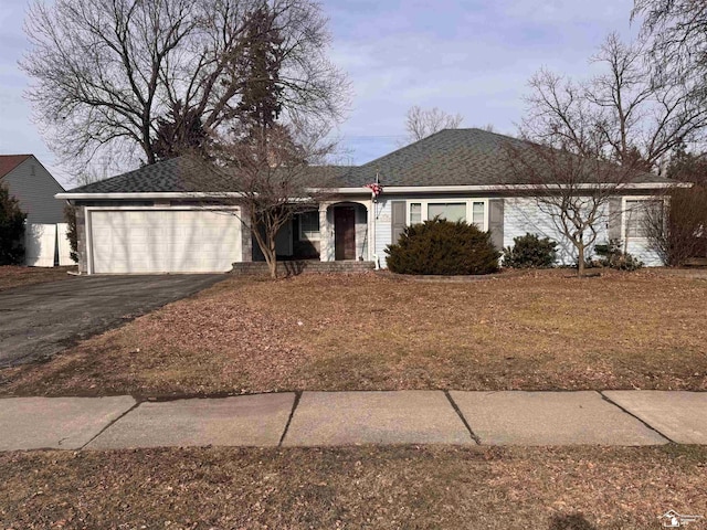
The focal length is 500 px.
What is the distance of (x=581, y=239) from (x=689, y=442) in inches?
400

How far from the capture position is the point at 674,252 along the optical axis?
48.5 feet

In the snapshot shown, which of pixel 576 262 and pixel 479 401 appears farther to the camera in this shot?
pixel 576 262

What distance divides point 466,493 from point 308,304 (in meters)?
6.81

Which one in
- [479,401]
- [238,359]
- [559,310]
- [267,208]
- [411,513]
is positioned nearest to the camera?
[411,513]

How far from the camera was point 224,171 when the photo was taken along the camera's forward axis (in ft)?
42.3

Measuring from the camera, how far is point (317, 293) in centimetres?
1093

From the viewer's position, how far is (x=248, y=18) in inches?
1099

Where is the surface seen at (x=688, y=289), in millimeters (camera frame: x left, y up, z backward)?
(-7240, -537, -10727)

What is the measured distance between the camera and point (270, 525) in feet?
8.54

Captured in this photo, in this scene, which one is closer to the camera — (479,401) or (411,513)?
(411,513)

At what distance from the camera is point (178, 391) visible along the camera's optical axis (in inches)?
187

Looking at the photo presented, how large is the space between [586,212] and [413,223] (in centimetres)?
518

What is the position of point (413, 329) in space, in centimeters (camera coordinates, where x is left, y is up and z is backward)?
(-87, -93, -718)

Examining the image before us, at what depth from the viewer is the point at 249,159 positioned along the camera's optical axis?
39.2 ft

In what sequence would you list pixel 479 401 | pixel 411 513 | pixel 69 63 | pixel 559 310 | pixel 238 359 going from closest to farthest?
pixel 411 513, pixel 479 401, pixel 238 359, pixel 559 310, pixel 69 63

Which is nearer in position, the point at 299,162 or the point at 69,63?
the point at 299,162

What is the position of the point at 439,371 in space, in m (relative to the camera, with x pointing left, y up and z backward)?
(-0.90, -1.12, -5.21)

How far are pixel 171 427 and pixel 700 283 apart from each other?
490 inches

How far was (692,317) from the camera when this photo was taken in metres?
7.74

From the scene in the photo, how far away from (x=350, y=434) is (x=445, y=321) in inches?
168

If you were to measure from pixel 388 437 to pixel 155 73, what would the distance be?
28.6m

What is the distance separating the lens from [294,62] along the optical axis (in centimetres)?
2862
